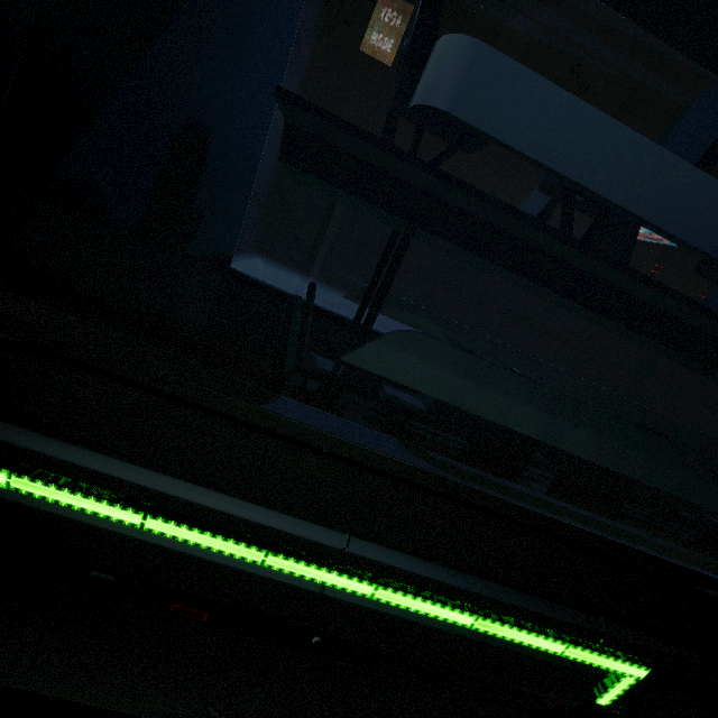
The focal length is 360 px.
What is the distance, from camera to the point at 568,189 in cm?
183

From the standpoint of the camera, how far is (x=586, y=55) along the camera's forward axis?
99.6ft

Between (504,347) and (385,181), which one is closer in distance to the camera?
(385,181)

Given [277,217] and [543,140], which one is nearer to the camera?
[543,140]

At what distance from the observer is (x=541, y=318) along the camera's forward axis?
8398mm

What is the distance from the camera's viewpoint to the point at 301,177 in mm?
2301

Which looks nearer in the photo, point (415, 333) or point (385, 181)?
point (415, 333)

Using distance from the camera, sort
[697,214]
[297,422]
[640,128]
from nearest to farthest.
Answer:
1. [297,422]
2. [697,214]
3. [640,128]

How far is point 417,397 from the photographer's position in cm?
362

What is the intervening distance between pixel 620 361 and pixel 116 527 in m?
10.9

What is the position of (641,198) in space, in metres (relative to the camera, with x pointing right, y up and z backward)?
(1.09, 0.62, -1.38)

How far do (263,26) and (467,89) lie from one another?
1.95 m

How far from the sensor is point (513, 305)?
8.29 meters

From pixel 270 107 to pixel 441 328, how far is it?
2.55 m

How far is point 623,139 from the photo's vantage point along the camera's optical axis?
4.33ft

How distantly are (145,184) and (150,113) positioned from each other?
32cm

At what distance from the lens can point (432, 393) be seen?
60.7 inches

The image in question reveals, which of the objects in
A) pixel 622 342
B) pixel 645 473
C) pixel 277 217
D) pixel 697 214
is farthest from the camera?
pixel 277 217

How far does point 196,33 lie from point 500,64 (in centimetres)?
147

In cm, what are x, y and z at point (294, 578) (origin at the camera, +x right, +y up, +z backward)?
(-28, -94, -154)

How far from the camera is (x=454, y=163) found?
23.3 meters

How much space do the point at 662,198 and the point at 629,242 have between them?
71.4 inches

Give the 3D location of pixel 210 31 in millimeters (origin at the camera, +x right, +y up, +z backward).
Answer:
(-759, 1669, -1832)
